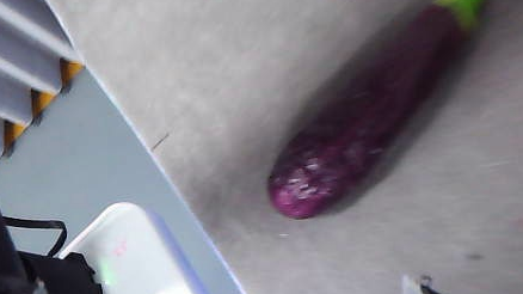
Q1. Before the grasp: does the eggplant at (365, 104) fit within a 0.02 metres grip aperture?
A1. no

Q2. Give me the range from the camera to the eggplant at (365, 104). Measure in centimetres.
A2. Depth: 29.1 centimetres.

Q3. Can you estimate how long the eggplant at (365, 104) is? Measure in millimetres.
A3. 163 millimetres end to end.

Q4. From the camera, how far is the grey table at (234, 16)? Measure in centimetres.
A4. That's 38.5 centimetres.

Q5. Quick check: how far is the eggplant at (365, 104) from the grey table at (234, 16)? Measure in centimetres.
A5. approx 14.2 centimetres

